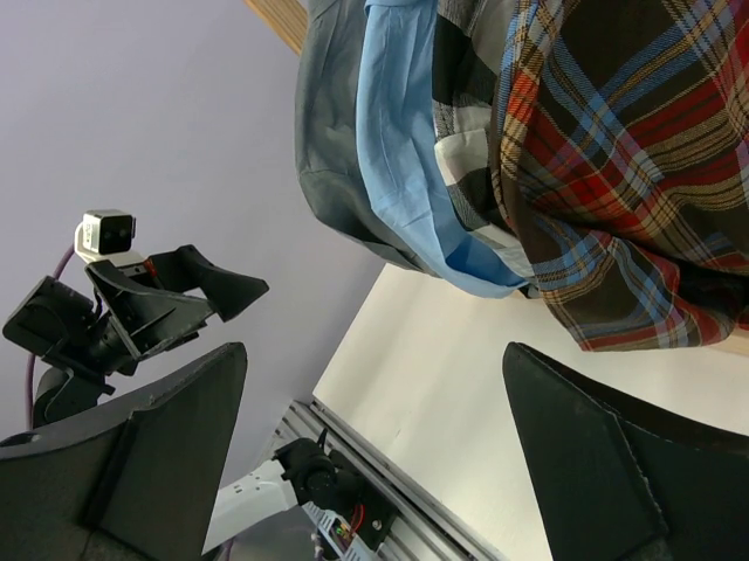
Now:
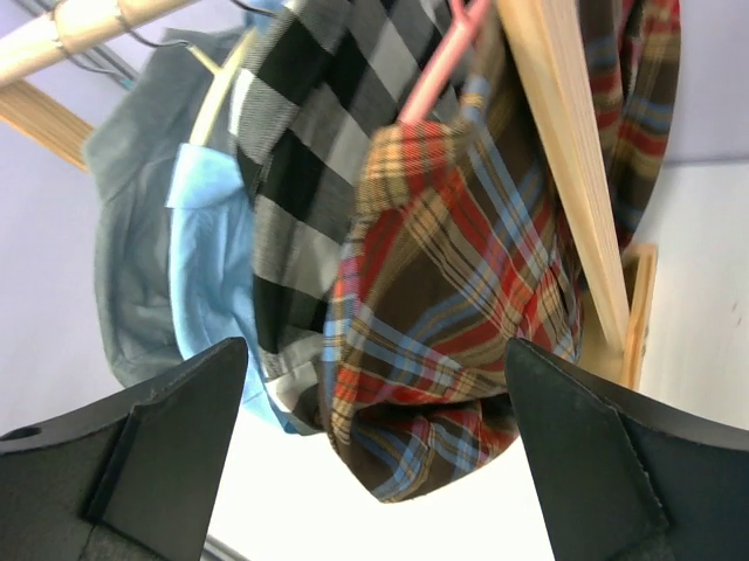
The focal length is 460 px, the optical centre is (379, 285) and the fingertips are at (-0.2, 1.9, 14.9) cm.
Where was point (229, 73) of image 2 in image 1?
out of view
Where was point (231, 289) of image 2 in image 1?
[412, 111]
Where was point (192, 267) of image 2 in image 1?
[379, 68]
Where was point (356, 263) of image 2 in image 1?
out of view
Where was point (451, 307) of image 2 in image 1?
[661, 54]
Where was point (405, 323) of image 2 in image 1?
[599, 70]
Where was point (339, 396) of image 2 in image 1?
[513, 116]
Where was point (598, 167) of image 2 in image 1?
out of view
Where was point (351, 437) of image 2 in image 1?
[518, 178]
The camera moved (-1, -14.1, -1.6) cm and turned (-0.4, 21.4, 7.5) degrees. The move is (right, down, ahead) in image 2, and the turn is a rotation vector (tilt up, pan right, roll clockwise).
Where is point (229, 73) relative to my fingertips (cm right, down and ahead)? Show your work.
Same point in image 1: out of view, so can't triangulate
Estimated depth ≈ 31.6 cm
Right of the camera ≈ -10.4 cm
Down from the camera ≈ -14.8 cm
Offset = (right, down, depth) − fingertips = (-10.4, -14.8, 31.6) − (-0.2, 1.9, 14.9) = (-10.2, -16.7, 16.7) cm
Is that point where the fingertips would close? no
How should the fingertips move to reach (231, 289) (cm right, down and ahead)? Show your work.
Same point in image 1: (412, 111)
Lens distortion: small
With the camera's turn undone = (412, 111) rotated by (0.4, -21.4, -7.5) degrees = (211, 106)
Shift in y = 106 − 289 = -183 px
Pixels from centre = 106 − 285 = -179 px
Depth = (focal length × move down − pixels from centre × move ahead) ÷ shift = (460 × (-14.1) − (-179) × (-1.6)) ÷ (-183) = (-6486 − 286.4) ÷ (-183) = -6772.4 ÷ (-183) = 37.0 cm
Right of the camera = (x − centre x) × depth ÷ focal length = (231 − 379) × 37.0 ÷ 460 = -11.9 cm
Down from the camera = (y − centre y) × depth ÷ focal length = (289 − 285) × 37.0 ÷ 460 = 0.3 cm
Offset = (right, down, depth) − fingertips = (-11.9, 0.3, 37.0) − (-0.2, 1.9, 14.9) = (-11.7, -1.6, 22.1) cm
Is that point where the fingertips would close? no
